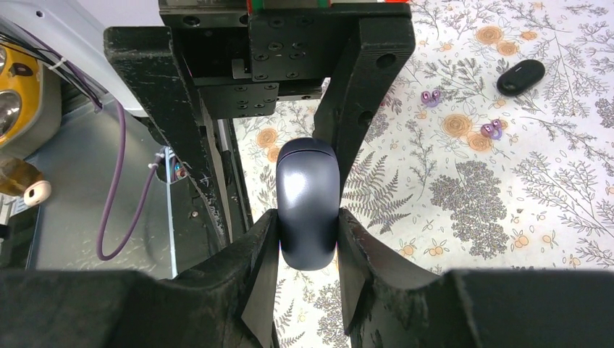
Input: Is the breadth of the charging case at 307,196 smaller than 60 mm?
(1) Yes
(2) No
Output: (1) Yes
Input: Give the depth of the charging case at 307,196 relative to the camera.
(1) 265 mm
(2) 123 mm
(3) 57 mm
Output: (2) 123 mm
